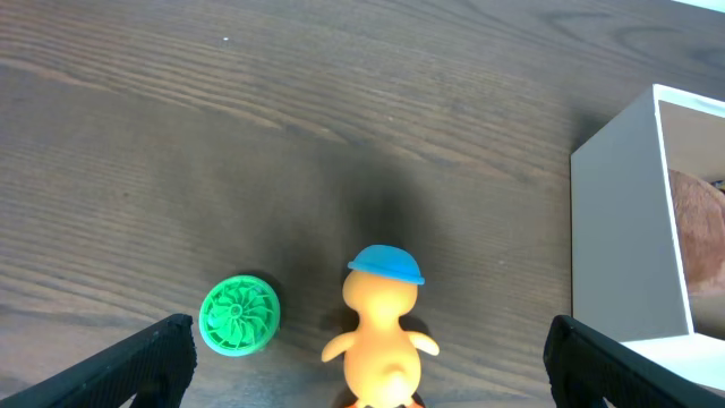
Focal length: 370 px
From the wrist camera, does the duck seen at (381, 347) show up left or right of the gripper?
Should be right.
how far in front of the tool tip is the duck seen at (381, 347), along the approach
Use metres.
Roughly 0.095 m.
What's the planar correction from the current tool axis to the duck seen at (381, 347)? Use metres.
The alignment correction needed for the duck seen at (381, 347) in gripper coordinates is 0.011 m to the right and 0.107 m down.
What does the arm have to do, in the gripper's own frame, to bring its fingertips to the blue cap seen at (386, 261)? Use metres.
The TCP reaches the blue cap seen at (386, 261) after a tool-frame translation of 0.015 m to the right, 0.071 m down and 0.135 m forward.
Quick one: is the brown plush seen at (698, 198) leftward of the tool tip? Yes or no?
No.
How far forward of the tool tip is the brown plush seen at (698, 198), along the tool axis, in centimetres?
Estimated 15.6 cm.
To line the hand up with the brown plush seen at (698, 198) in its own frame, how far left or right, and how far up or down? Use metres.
Move the gripper 0.229 m to the right and 0.034 m down.
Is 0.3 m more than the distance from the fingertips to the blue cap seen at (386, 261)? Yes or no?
Yes.
